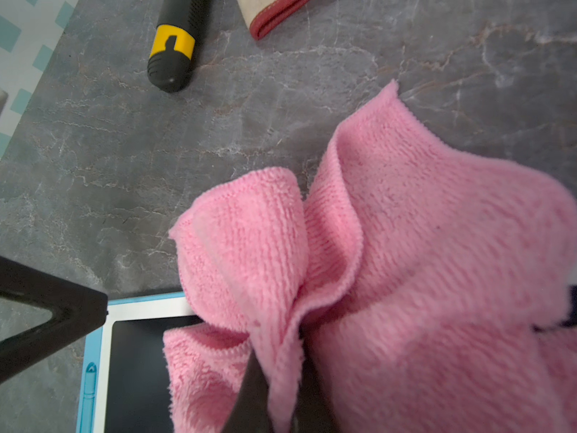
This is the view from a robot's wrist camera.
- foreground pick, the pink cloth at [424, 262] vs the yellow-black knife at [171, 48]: the pink cloth
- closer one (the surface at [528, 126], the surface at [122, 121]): the surface at [528, 126]
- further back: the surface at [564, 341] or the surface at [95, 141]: the surface at [95, 141]
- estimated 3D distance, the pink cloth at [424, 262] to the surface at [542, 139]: 6.0 centimeters
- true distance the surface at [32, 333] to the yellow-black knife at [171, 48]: 16.7 centimeters
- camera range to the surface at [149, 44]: 20.0 centimeters
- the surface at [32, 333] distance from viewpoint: 9.7 centimeters
